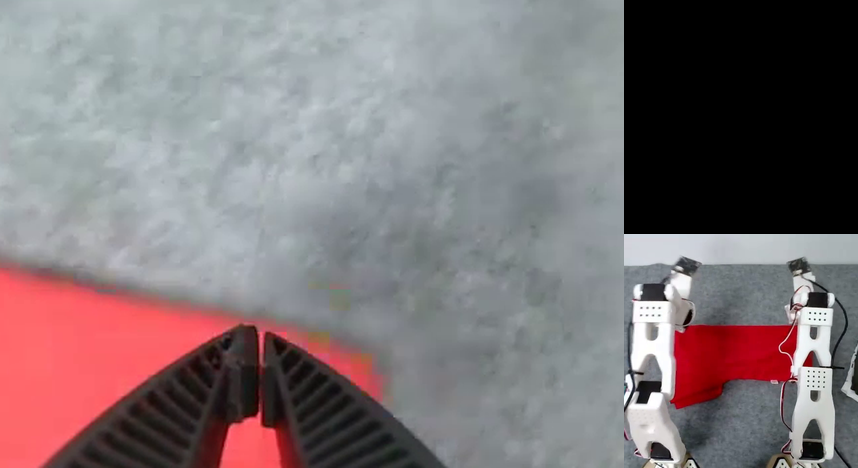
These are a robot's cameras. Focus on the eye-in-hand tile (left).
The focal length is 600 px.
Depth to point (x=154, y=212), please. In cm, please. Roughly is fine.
~16 centimeters
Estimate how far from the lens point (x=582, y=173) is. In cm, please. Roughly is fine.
~17 centimeters
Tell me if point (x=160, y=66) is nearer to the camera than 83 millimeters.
no
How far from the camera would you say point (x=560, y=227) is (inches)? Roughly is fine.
~7 inches
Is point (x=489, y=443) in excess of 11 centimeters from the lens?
yes
